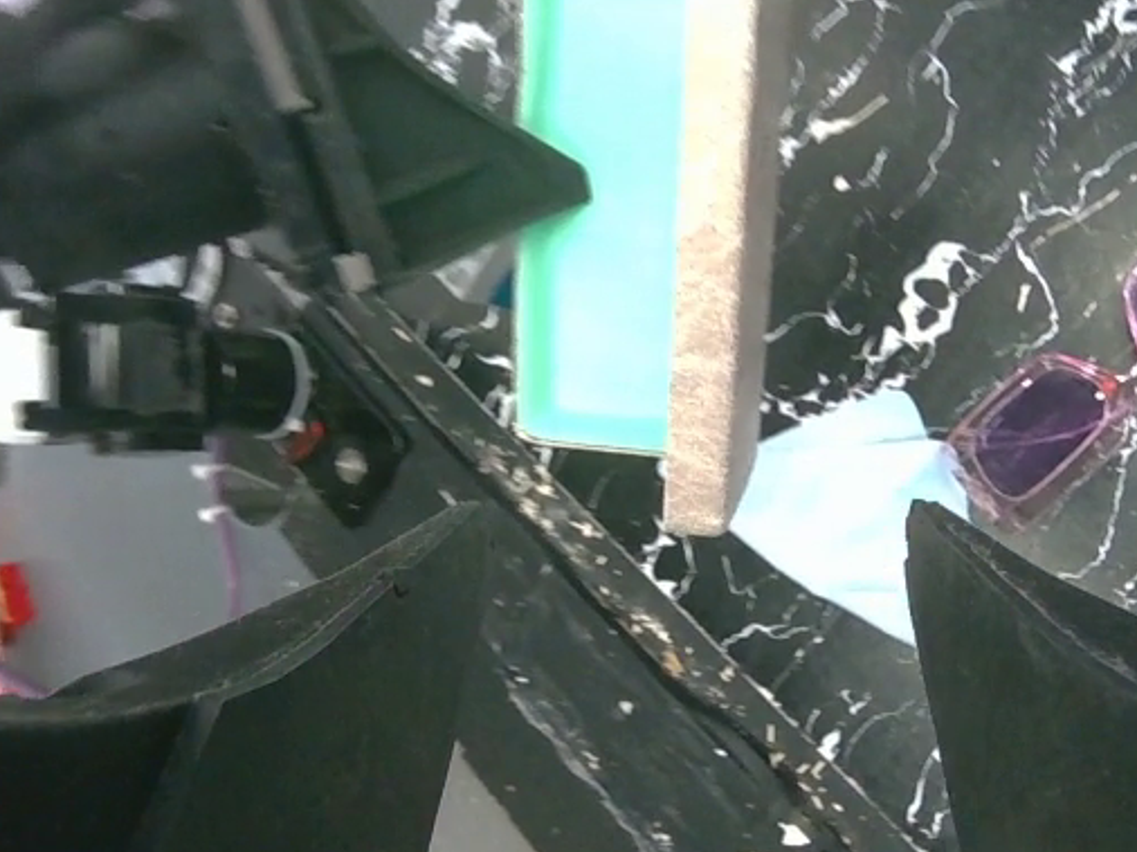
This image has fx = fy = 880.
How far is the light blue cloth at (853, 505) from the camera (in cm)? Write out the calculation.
Physical size ≈ 9.2 cm
Opposite edges: (816, 594), (901, 391)
Size in pixels = √((901 - 816)² + (594 - 391)²) = 220 px
Depth = focal length · physical size / size in pixels = 880 · 9.2 / 220 = 36.8 cm
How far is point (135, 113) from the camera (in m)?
0.205
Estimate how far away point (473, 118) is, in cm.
25.7
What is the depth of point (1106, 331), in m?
0.326
